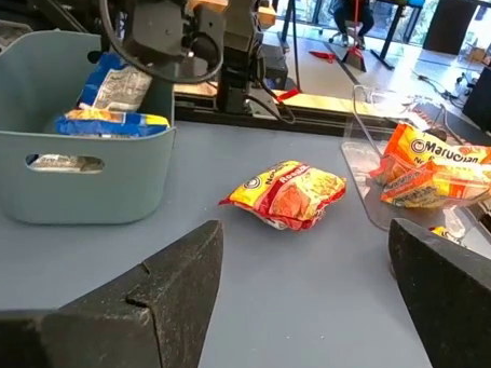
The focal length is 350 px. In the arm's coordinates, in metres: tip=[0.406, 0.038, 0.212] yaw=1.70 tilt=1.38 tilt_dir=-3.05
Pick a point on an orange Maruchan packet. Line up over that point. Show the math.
Orange Maruchan packet: at (287, 194)
Going straight down, the gripper lands: below the image
Offset right in the image ~ 0.022 m
Offset up in the image ~ 0.238 m
Image right, in the arm's axes = (cos(yaw), sin(yaw)) = (cos(1.70), sin(1.70)) = (-0.129, 0.992)
Image up, in the arm's axes = (-sin(yaw), cos(yaw)) = (-0.992, -0.129)
Move = offset right * image right + offset up * image up = 0.022 * (-0.129, 0.992) + 0.238 * (-0.992, -0.129) = (-0.239, -0.009) m
Target = tip + move = (0.406, 0.038) + (-0.239, -0.009) = (0.167, 0.029) m
Distance to move = sqrt((-0.239)**2 + (-0.009)**2) = 0.239 m
Lined up before moving (within 0.02 m)? 0.239 >= 0.02, so no
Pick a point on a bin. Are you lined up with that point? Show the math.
Bin: at (1, 110)
Going straight down, the gripper lands: below the image
Offset right in the image ~ -0.286 m
Offset up in the image ~ 0.258 m
Image right, in the arm's axes = (cos(yaw), sin(yaw)) = (cos(1.70), sin(1.70)) = (-0.129, 0.992)
Image up, in the arm's axes = (-sin(yaw), cos(yaw)) = (-0.992, -0.129)
Move = offset right * image right + offset up * image up = -0.286 * (-0.129, 0.992) + 0.258 * (-0.992, -0.129) = (-0.219, -0.317) m
Target = tip + move = (0.406, 0.038) + (-0.219, -0.317) = (0.187, -0.279) m
Distance to move = sqrt((-0.219)**2 + (-0.317)**2) = 0.385 m
Lined up (within 0.02 m)? 0.385 >= 0.02, so no
